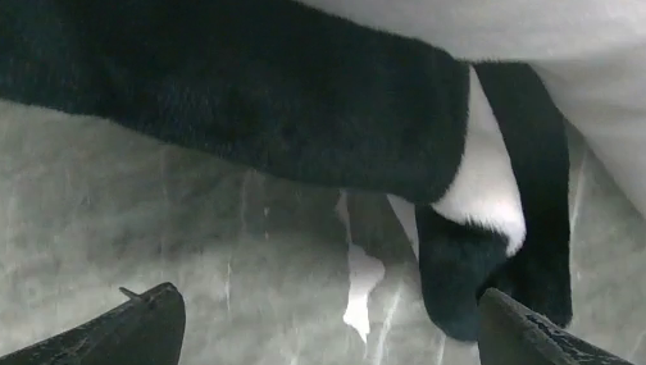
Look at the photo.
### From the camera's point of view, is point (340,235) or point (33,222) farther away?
Point (340,235) is the more distant one.

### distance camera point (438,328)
About 23.6 cm.

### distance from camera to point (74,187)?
Around 19.8 cm.

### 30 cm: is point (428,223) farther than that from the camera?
No.

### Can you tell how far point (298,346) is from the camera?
Approximately 21.8 cm.

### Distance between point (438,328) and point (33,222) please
It's about 16.4 cm.

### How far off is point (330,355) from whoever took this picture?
Point (330,355) sits about 22.1 cm away.

